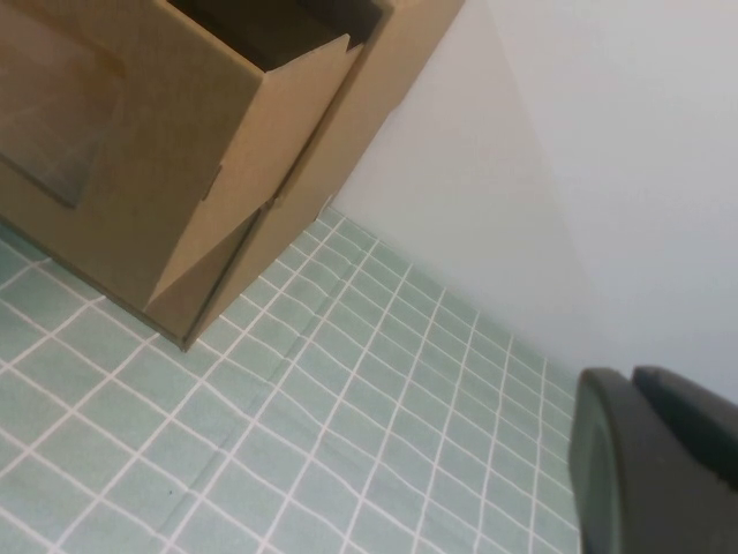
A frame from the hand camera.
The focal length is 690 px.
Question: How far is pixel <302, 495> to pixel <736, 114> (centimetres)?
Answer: Roughly 52.3 centimeters

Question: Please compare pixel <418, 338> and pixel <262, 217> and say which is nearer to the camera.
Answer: Pixel <262, 217>

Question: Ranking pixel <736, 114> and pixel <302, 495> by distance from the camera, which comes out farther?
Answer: Pixel <736, 114>

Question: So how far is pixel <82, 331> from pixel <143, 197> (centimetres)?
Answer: Roughly 22.7 centimeters

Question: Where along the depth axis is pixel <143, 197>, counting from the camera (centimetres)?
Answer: Roughly 29.2 centimeters

